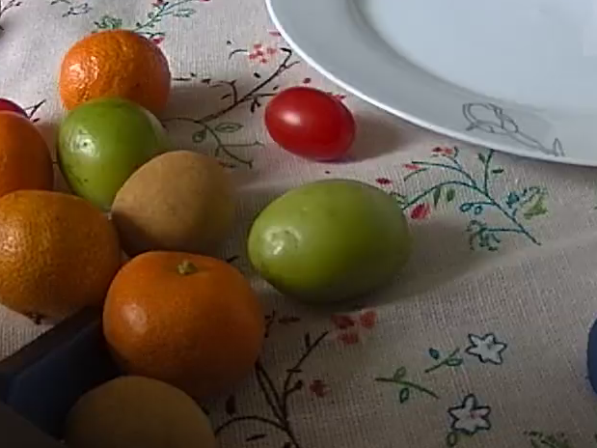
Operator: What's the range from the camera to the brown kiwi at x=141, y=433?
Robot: About 10.0 centimetres.
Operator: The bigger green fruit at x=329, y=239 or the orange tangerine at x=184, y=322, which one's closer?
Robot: The orange tangerine is closest.
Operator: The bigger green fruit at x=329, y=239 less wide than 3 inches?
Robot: Yes
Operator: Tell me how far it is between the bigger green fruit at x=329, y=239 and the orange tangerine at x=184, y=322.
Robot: ~3.6 centimetres
